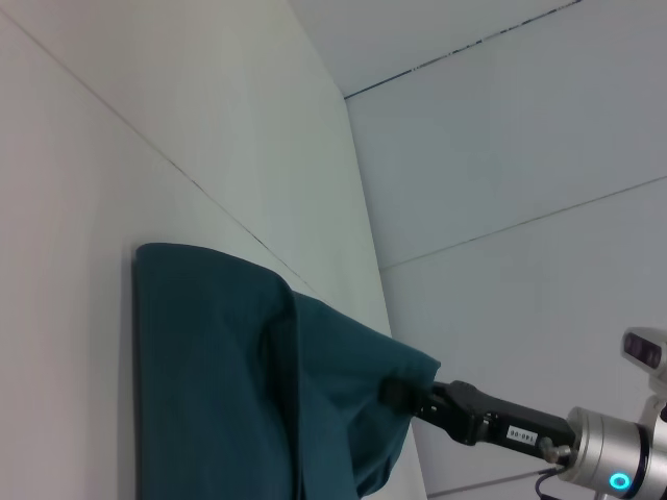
distance camera the spot at column 73, row 177 Answer: Around 0.391 metres
what is distance of the spot at column 571, row 226 to the camera Answer: Around 0.998 metres
From where the camera sits, does the spot at column 375, row 110 lie nearer than the spot at column 311, row 261? Answer: No
What's the depth of the spot at column 496, row 72 in this frame? Answer: Around 1.157 metres
